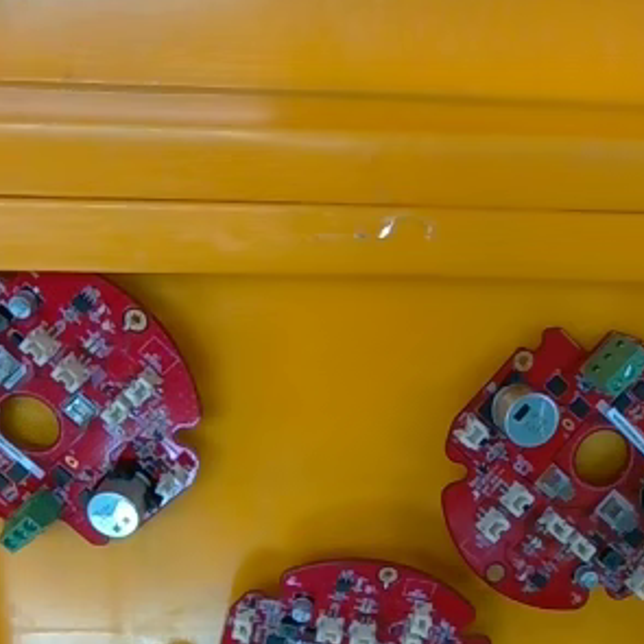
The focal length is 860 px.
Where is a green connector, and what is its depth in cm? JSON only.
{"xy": [36, 511], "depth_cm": 25.8}
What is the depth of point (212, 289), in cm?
24.9
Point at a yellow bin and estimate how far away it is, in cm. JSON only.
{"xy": [341, 151], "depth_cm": 17.6}
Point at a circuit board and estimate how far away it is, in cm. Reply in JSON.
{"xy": [527, 516], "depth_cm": 27.1}
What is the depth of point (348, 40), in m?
0.226
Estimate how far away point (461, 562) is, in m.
0.290
